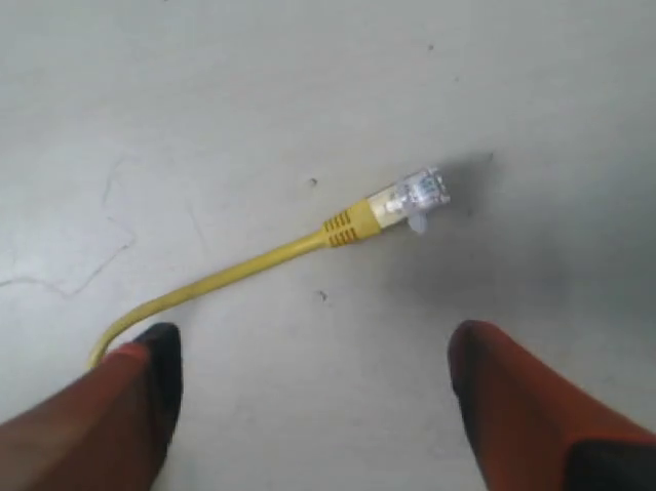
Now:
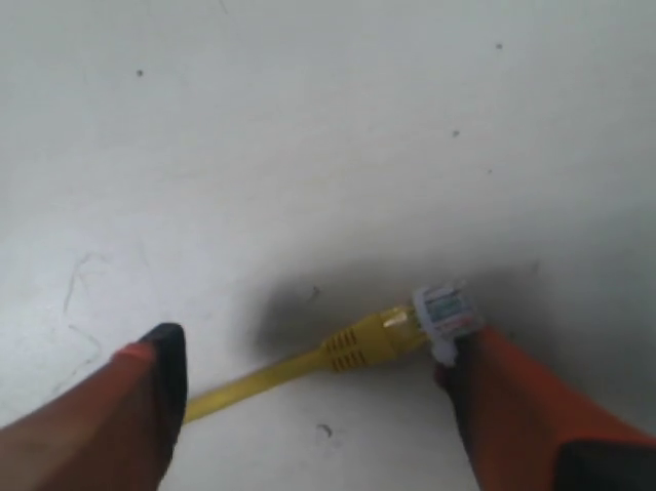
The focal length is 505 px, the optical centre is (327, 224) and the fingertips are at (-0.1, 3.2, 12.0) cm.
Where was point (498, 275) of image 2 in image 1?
[462, 162]
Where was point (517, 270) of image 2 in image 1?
[477, 158]
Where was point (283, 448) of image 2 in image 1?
[287, 311]
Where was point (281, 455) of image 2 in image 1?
[285, 317]
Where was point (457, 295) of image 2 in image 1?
[429, 179]
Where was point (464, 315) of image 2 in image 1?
[434, 193]
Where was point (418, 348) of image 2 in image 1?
[398, 222]
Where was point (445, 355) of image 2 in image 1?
[418, 225]
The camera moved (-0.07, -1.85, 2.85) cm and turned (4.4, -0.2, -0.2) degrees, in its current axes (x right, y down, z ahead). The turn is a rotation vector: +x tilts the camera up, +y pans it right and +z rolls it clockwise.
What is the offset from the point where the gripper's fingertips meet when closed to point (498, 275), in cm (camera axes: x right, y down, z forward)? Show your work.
Match in image 1: (462, 162)
Lens distortion: small
Corrected for the turn = (462, 162) rotated by (-4.4, 0.2, 0.2) degrees = (463, 202)
Parallax in y = 202 - 275 = -73 px
Pixels from centre = 202 - 224 = -22 px
Depth = (focal length · move down - pixels from centre · move ahead) / parallax = (505 · (-1.85) - (-22) · 2.85) / (-73) = (-934.25 - (-62.7)) / (-73) = -871.55 / (-73) = 11.9 cm
Right of the camera = (x - centre x) · depth / focal length = (498 - 327) · 11.9 / 505 = 4.0 cm
Down from the camera = (y - centre y) · depth / focal length = (275 - 224) · 11.9 / 505 = 1.2 cm
From the fingertips = (right, down, depth) - fingertips = (4.0, 1.2, 11.9) - (-0.1, 3.2, 12.0) = (4.1, -2.0, -0.1) cm
Between the fingers? no
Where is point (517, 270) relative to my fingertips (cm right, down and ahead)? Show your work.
Match in image 1: (477, 158)
Lens distortion: small
Corrected for the turn = (477, 158) rotated by (-4.4, 0.2, 0.2) degrees = (478, 198)
Parallax in y = 198 - 270 = -72 px
Pixels from centre = 198 - 224 = -26 px
Depth = (focal length · move down - pixels from centre · move ahead) / parallax = (505 · (-1.85) - (-26) · 2.85) / (-72) = (-934.25 - (-74.1)) / (-72) = -860.15 / (-72) = 11.9 cm
Right of the camera = (x - centre x) · depth / focal length = (517 - 327) · 11.9 / 505 = 4.5 cm
Down from the camera = (y - centre y) · depth / focal length = (270 - 224) · 11.9 / 505 = 1.1 cm
From the fingertips = (right, down, depth) - fingertips = (4.5, 1.1, 11.9) - (-0.1, 3.2, 12.0) = (4.6, -2.1, -0.1) cm
Between the fingers? no
